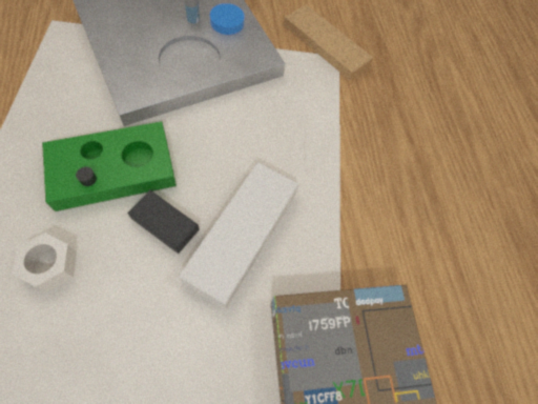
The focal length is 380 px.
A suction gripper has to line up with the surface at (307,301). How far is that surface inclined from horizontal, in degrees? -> 0
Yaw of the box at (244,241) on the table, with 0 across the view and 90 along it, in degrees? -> 60
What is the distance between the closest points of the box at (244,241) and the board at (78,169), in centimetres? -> 4.8
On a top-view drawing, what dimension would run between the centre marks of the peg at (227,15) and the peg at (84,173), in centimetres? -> 19.9
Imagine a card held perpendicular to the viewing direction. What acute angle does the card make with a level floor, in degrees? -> 26
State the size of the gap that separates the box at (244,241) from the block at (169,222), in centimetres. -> 1.2
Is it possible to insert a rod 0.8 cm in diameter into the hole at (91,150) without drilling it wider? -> Yes
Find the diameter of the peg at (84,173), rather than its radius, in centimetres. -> 1.2
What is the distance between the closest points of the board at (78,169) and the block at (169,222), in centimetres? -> 0.4
